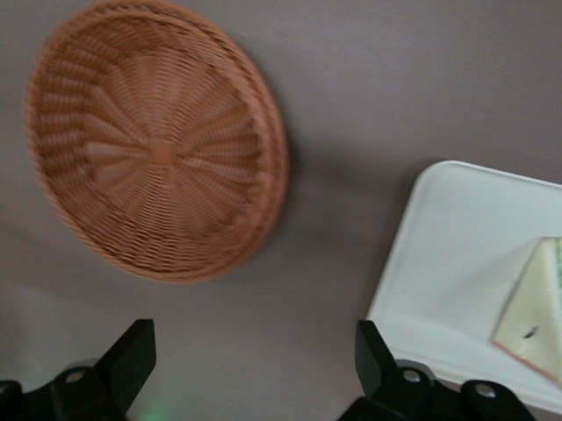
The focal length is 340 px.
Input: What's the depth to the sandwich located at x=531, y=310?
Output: 14.7 in.
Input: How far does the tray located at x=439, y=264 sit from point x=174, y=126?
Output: 13.2 in.
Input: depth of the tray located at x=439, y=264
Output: 15.1 in.
